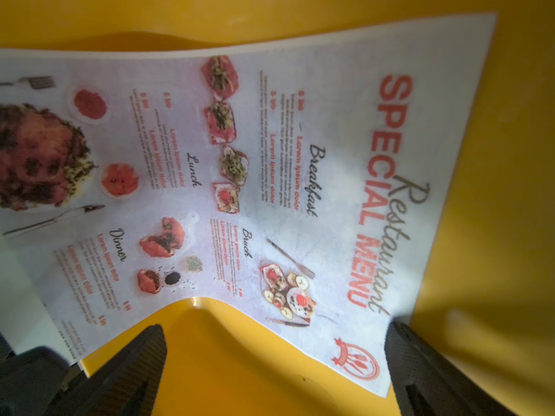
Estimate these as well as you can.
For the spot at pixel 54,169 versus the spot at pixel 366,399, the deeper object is the spot at pixel 366,399.
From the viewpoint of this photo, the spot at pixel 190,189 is 5.0 inches away.
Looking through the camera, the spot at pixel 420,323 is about 3.6 inches away.
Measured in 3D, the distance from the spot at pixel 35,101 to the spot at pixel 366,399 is 7.4 inches.
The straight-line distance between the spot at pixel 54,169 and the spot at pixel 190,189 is 2.2 inches.
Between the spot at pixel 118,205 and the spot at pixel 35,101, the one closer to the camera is the spot at pixel 35,101.
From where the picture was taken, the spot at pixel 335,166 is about 3.4 inches away.
